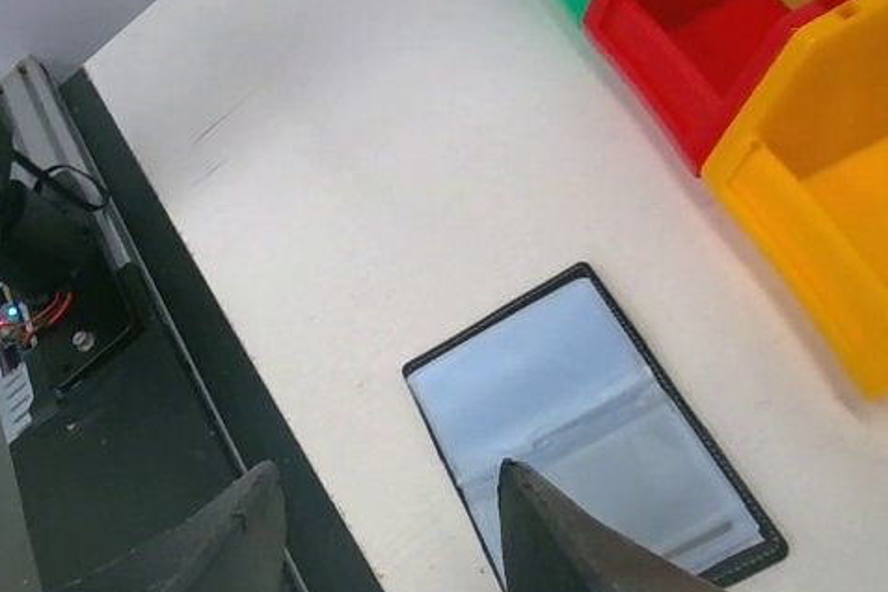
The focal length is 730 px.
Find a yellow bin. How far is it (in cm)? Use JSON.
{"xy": [853, 166], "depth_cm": 30.9}
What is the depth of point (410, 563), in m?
0.32
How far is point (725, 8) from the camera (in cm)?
37.4
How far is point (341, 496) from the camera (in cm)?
35.3
